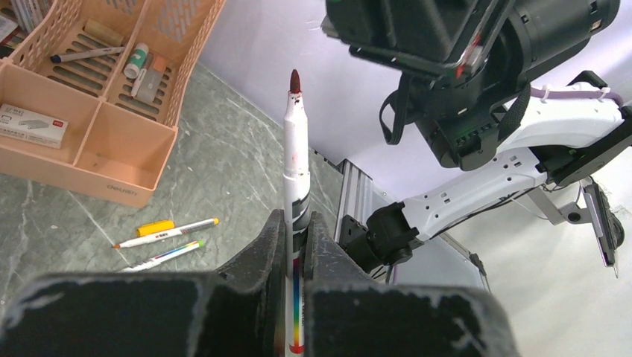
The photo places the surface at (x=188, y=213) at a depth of 43.8 cm.
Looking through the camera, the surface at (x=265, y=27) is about 65.1 cm away.
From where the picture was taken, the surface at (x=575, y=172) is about 40.2 cm away.
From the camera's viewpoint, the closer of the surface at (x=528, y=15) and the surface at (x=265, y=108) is the surface at (x=528, y=15).
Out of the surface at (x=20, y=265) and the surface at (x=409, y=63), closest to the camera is the surface at (x=409, y=63).
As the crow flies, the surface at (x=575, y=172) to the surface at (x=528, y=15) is 30.2 cm.
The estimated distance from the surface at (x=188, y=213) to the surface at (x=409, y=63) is 37.8 cm.
